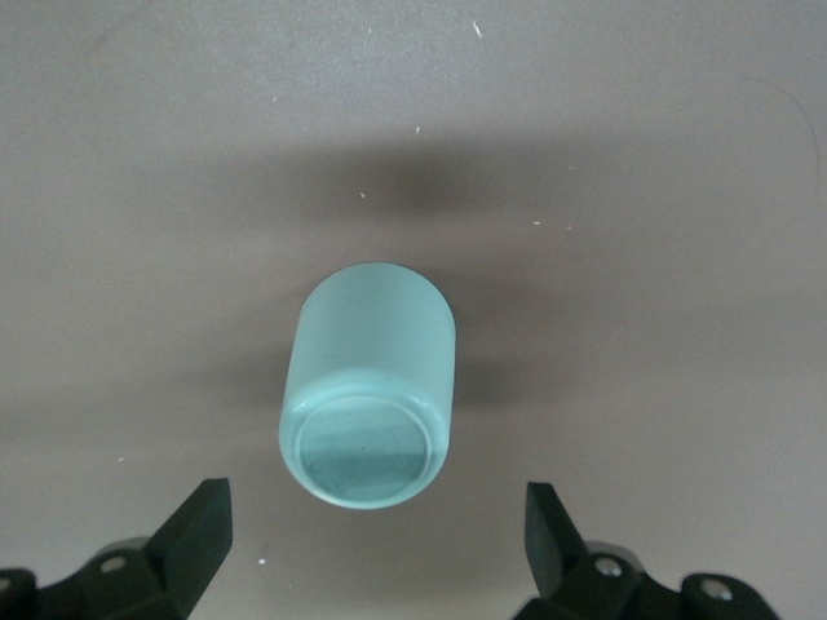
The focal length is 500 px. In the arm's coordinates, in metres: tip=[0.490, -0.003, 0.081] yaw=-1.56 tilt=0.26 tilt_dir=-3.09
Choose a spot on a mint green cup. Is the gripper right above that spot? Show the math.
Mint green cup: at (371, 401)
Going straight down, the gripper lands at: (384, 480)
Error right in the picture ≈ -0.003 m
Error up in the picture ≈ 0.032 m
Picture right, in the arm's axes = (cos(yaw), sin(yaw)) = (cos(-1.56), sin(-1.56)) = (0.011, -1.000)
Picture up, in the arm's axes = (-sin(yaw), cos(yaw)) = (1.000, 0.011)
Move = error right × picture right + error up × picture up = -0.003 × (0.011, -1.000) + 0.032 × (1.000, 0.011) = (0.032, 0.003) m
Goal = tip + move = (0.490, -0.003) + (0.032, 0.003) = (0.522, 0.000) m
Distance to move = √(0.032² + 0.003²) = 0.032 m
Lined up (within 0.02 m)? 0.032 ≥ 0.02, so no
